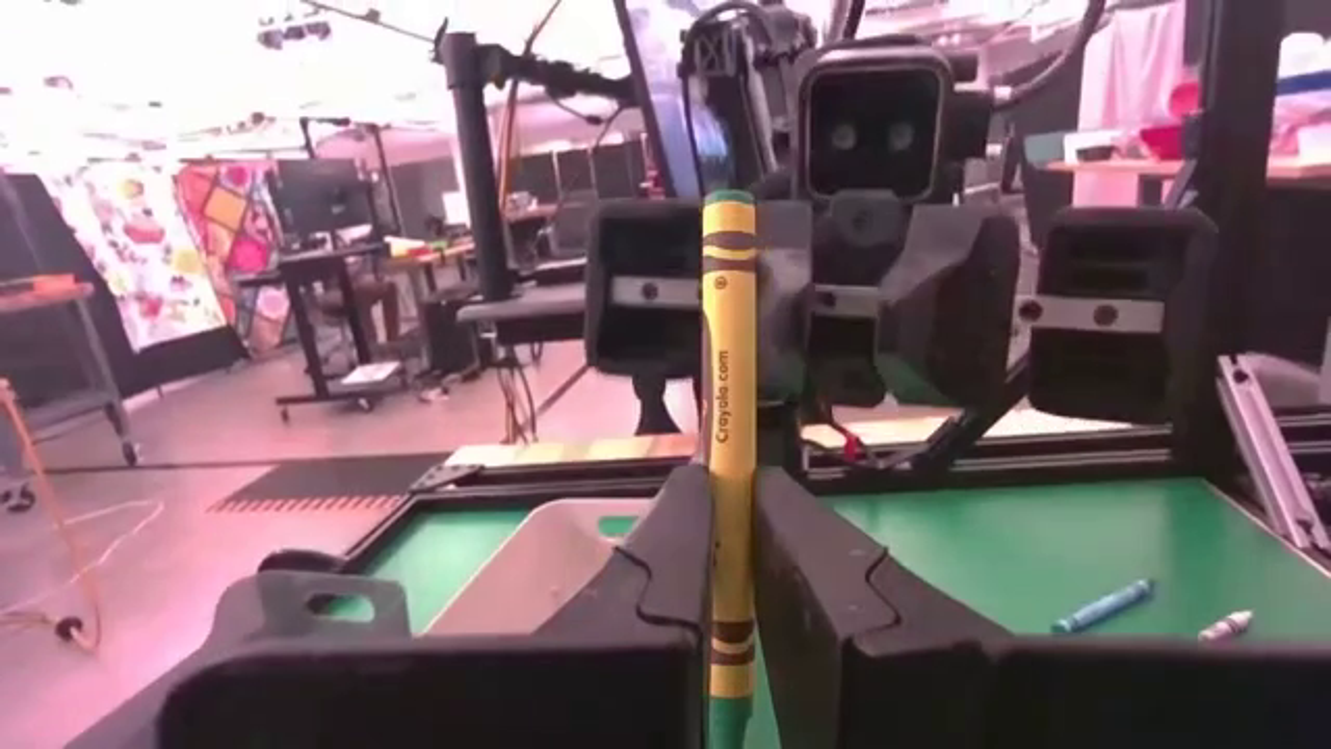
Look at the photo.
Tip to tip, the yellow crayon measures about 0.079 meters.
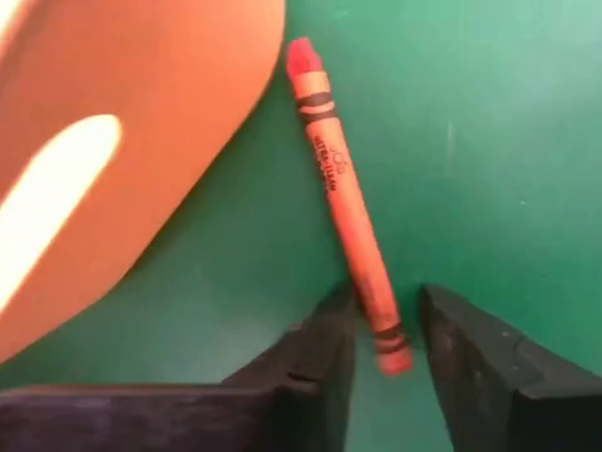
Tip to tip, the red-orange crayon @ (305, 68) measures about 0.083 meters.
